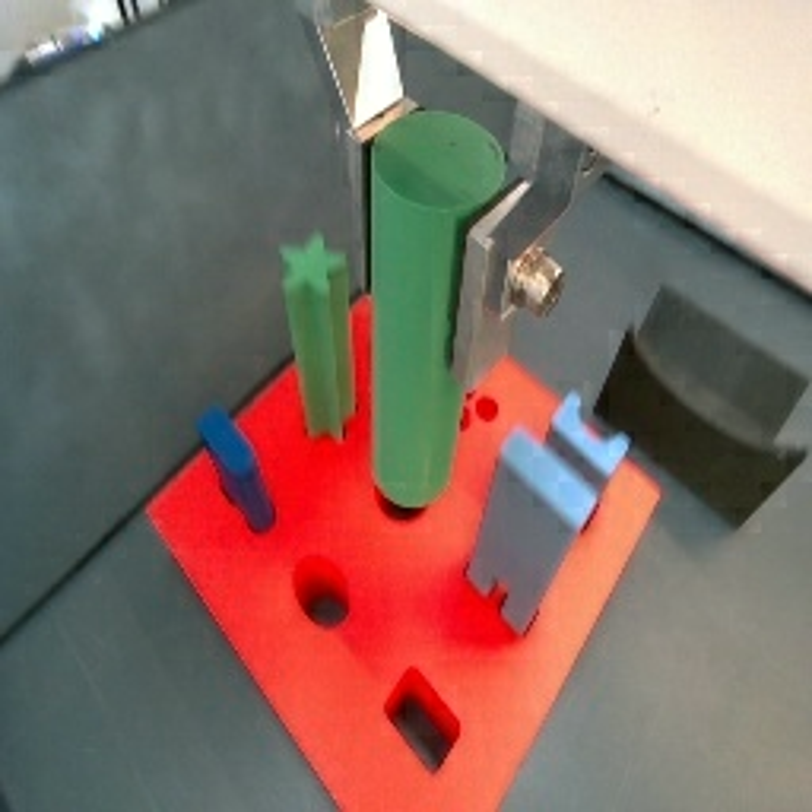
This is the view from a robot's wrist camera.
1. To grasp the green star-topped peg, what opening width is needed?
Approximately 33 millimeters.
2. Say how far the board located at [302, 651] is from the green star-topped peg located at [312, 347].
Estimated: 125 millimeters.
3. Say the depth of the board.
Its depth is about 267 millimeters.
